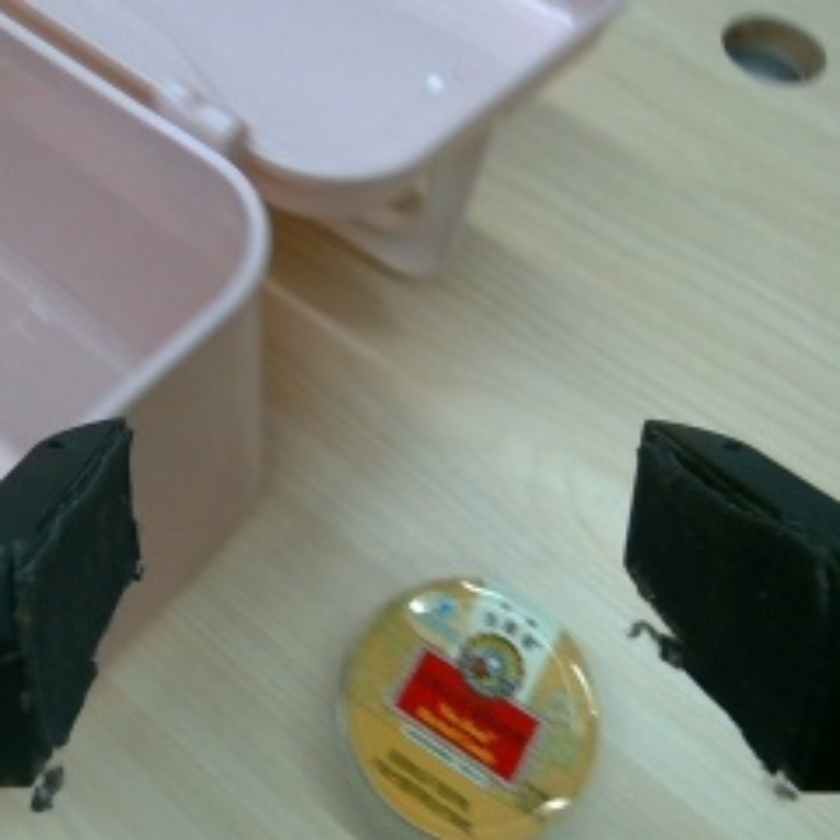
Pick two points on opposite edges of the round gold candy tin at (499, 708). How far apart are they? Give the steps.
Real size ~ 7.0 cm
Edge pixels: (341, 708), (596, 708)
Size in pixels = 596 - 341 = 255 px
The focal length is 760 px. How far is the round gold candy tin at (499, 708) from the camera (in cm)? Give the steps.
Distance from the camera = focal length * real size / size in pixels = 760 * 7.0 / 255 = 20.9 cm
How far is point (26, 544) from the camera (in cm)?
6.6
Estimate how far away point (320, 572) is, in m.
0.246
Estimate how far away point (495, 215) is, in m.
0.315
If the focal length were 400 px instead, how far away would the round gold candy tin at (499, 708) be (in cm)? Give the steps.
Distance from the camera = focal length * real size / size in pixels = 400 * 7.0 / 255 = 11.0 cm
